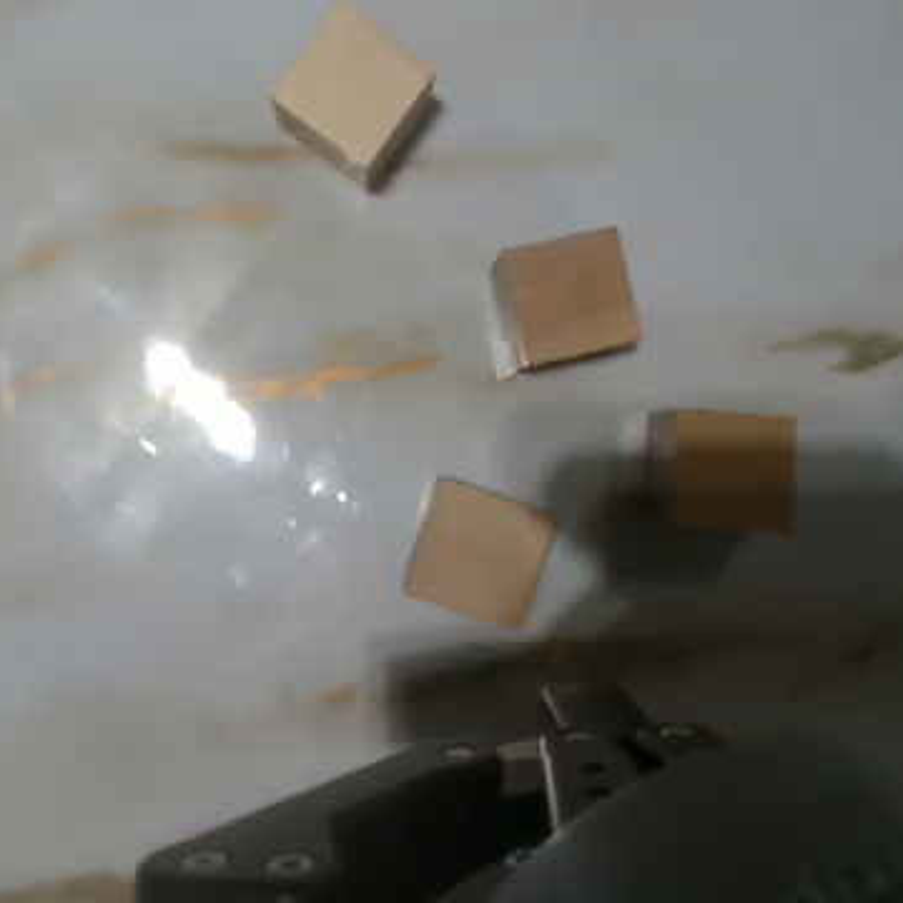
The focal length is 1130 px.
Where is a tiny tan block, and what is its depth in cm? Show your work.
Location: (485, 540)
Opposite edges: (421, 535), (540, 574)
Size in pixels = √((540 − 421)² + (574 − 535)²) = 125 px
Actual size ≈ 3.1 cm
Distance from the camera = focal length × actual size / size in pixels = 1130 × 3.1 / 125 = 28.0 cm
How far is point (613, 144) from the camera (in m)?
0.313
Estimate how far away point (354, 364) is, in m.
0.310
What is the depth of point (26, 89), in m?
0.307
